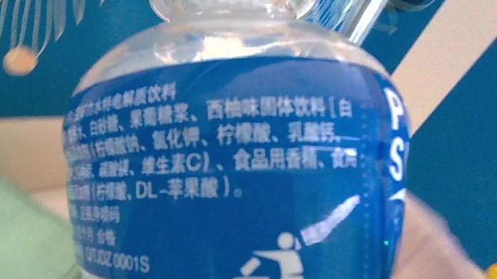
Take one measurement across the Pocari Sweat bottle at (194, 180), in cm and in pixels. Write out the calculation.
Actual size ~ 6.3 cm
Edge pixels: (68, 180), (404, 180)
Size in pixels = 404 - 68 = 336 px
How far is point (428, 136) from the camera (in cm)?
66.0
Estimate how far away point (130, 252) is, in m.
0.055
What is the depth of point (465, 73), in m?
0.602
